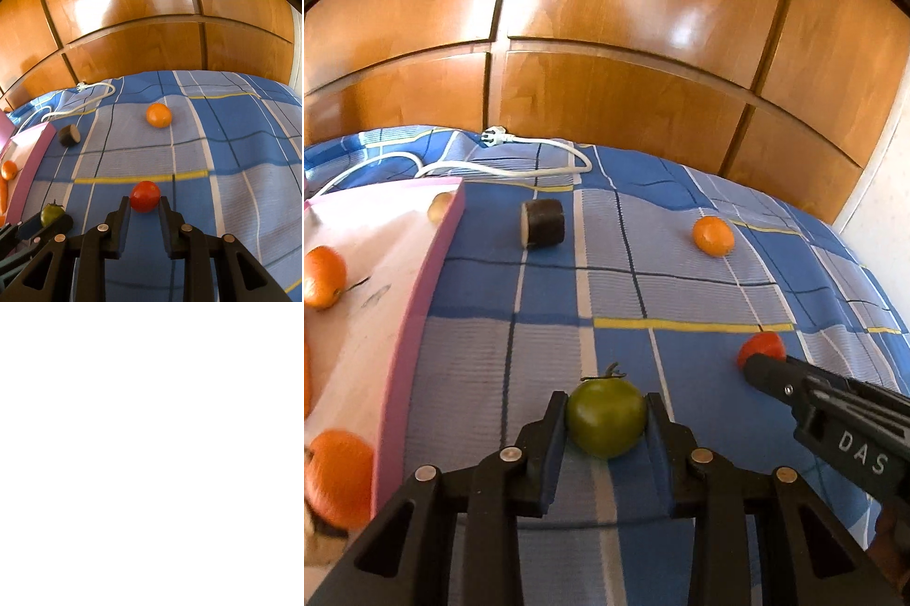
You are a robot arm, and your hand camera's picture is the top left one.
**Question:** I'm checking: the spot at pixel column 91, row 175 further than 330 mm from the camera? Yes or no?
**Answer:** no

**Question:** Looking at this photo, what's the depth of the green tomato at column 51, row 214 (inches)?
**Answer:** 4.3 in

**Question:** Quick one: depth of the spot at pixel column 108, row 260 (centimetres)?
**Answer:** 9.7 cm

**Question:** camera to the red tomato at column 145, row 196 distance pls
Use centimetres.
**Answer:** 11.0 cm

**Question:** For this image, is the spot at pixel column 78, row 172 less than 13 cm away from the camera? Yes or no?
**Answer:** no

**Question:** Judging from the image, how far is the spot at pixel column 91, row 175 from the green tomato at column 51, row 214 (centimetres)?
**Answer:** 7.1 cm

